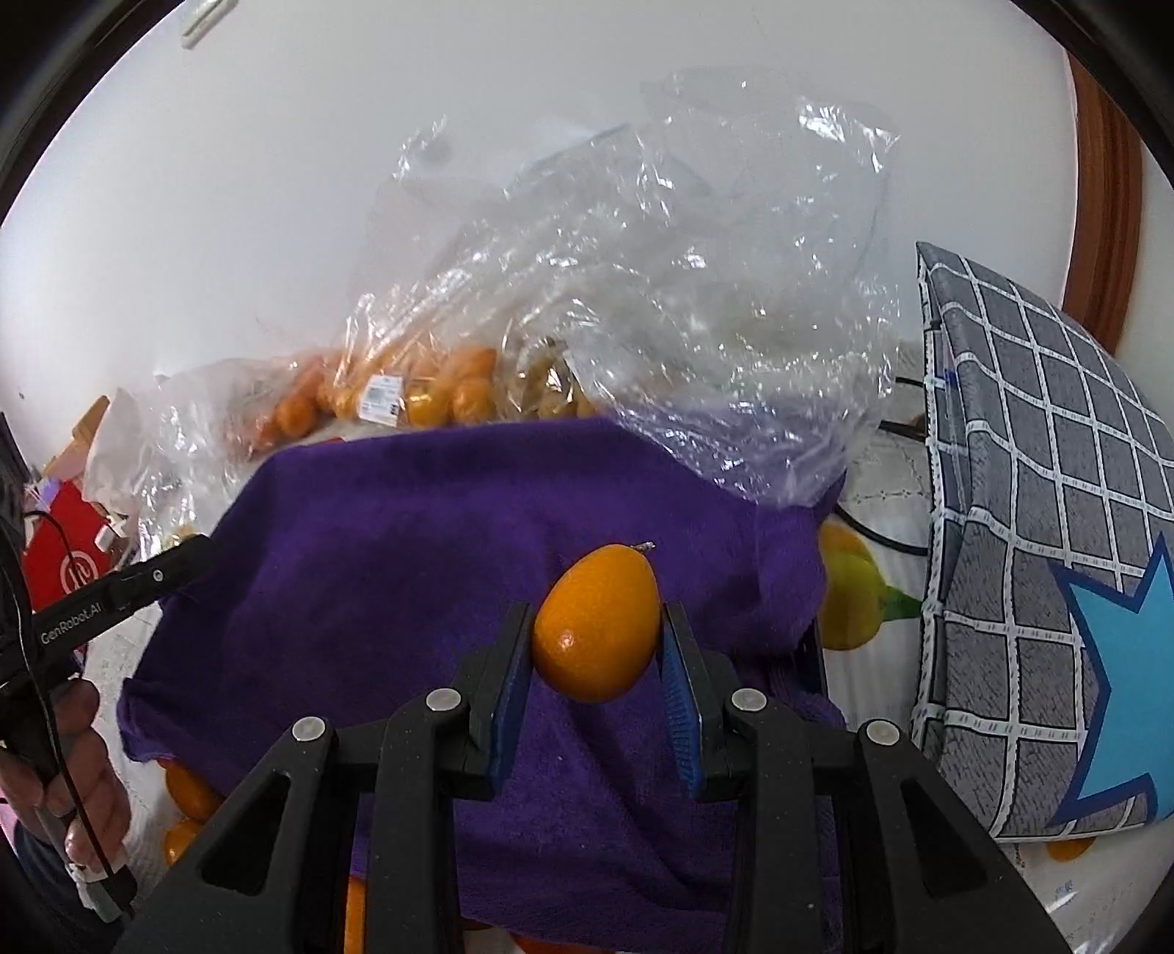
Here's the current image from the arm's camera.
[request] I need the width of the egg-shaped orange fruit located at (596,627).
[reply] The span of the egg-shaped orange fruit located at (596,627) from edge to edge is 1.1 in.
[request] How far away does the egg-shaped orange fruit located at (596,627) sit from the point where this was shot?
[reply] Relative to the camera, the egg-shaped orange fruit located at (596,627) sits at a depth of 3.8 in.
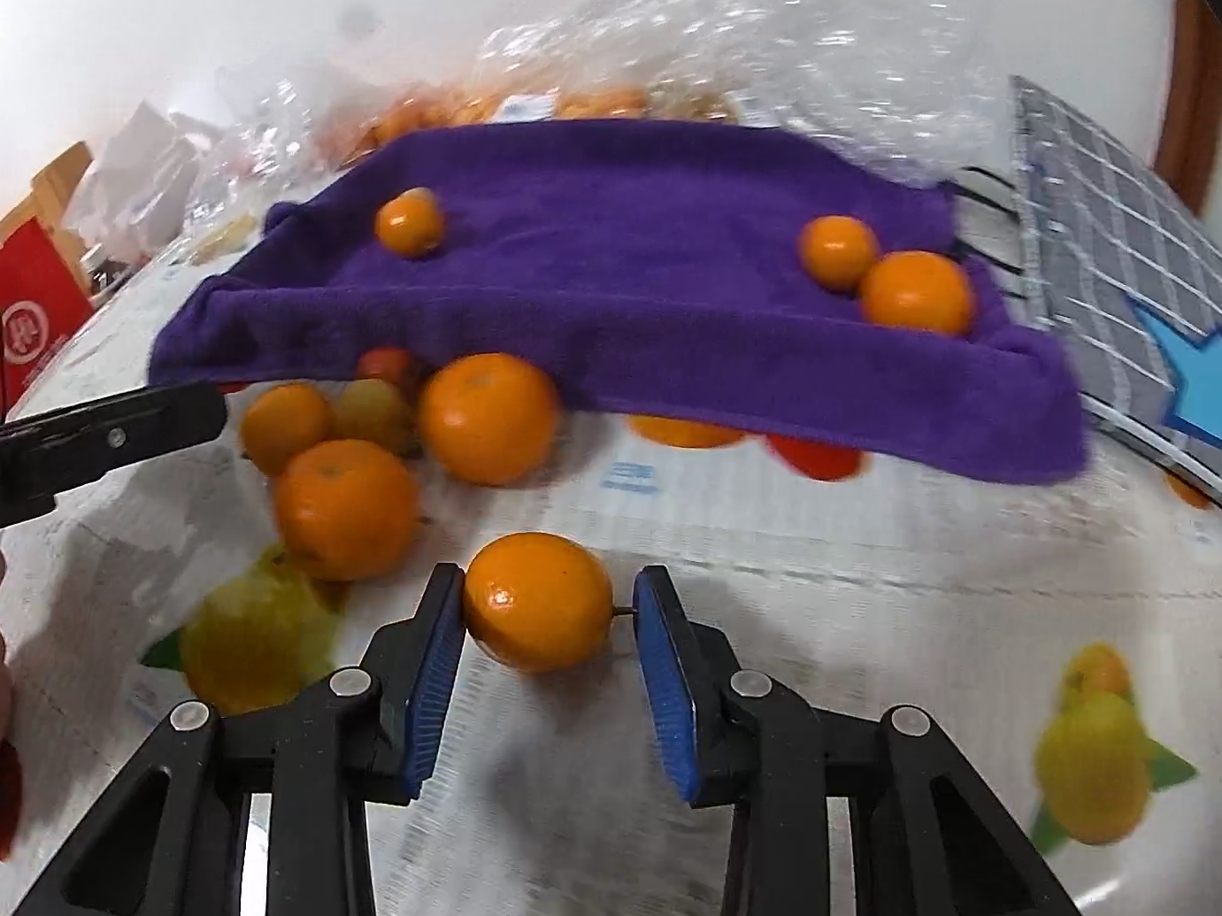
[request] I need the width of the big orange located at (488,416).
[reply] The span of the big orange located at (488,416) from edge to edge is 1.6 in.
[request] How far away does the small orange located at (537,591) sit from the point where this was shot?
[reply] Relative to the camera, the small orange located at (537,591) sits at a depth of 4.1 in.
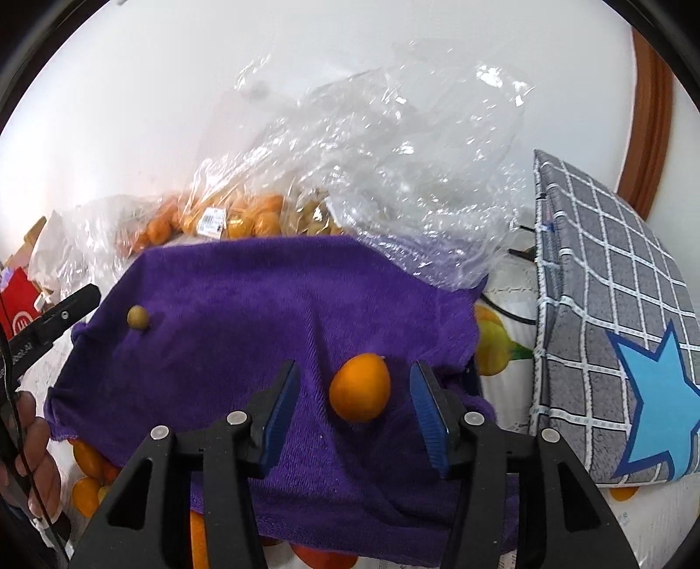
[request] I need the width of the small orange fruit located at (361,388).
[reply] The span of the small orange fruit located at (361,388) from edge to edge is 1.2 in.
[request] How far away does the purple towel located at (236,309) sit from the point where this was shot?
[reply] Relative to the camera, the purple towel located at (236,309) sits at a depth of 8.3 in.
